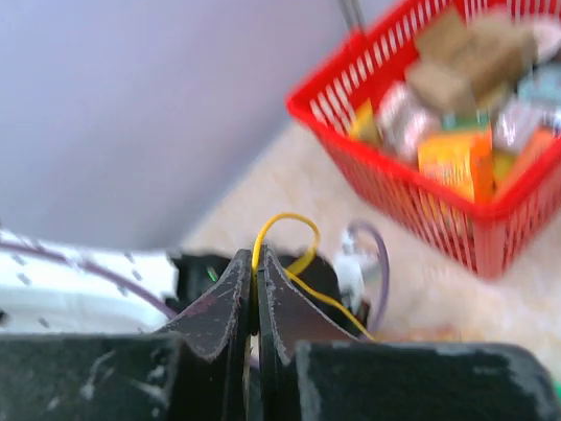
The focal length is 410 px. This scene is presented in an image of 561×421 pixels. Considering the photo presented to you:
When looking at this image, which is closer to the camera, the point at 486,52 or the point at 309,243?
the point at 486,52

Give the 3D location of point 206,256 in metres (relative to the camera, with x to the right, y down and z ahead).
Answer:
(-0.078, 0.048, 0.427)

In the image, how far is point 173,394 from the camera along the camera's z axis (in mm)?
31

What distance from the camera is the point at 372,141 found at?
63.7 cm

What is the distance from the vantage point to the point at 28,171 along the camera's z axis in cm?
63.2

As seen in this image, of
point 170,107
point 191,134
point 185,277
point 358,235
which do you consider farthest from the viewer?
point 191,134

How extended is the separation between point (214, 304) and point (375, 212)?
0.62 m

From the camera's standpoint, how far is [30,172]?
2.084 feet

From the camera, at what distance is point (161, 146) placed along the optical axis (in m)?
0.77

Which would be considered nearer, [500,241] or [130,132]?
[500,241]

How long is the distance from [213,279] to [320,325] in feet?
1.11

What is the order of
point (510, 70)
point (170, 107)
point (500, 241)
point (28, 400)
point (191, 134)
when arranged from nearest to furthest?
point (28, 400) → point (500, 241) → point (510, 70) → point (170, 107) → point (191, 134)

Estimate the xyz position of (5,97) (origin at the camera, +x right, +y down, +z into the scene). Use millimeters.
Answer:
(-400, -164, 572)

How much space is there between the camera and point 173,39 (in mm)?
703

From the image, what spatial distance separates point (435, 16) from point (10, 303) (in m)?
0.67

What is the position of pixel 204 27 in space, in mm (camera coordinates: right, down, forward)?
(-139, -333, 731)

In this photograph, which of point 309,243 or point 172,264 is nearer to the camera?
point 172,264

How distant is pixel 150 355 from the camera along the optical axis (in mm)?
32

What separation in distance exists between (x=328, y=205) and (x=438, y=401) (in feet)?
2.33

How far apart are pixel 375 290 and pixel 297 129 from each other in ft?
1.38

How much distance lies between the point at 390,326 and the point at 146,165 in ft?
1.68

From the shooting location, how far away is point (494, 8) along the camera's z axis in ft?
2.23

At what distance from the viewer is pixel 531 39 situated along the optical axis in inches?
22.04
